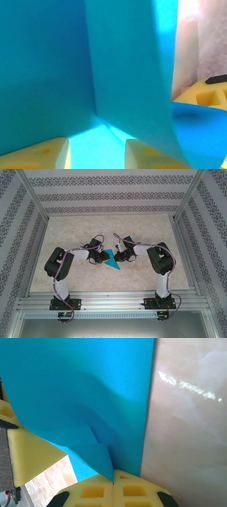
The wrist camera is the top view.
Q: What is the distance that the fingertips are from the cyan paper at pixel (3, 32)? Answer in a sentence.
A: The Euclidean distance from the gripper fingertips to the cyan paper at pixel (3, 32) is 6cm.
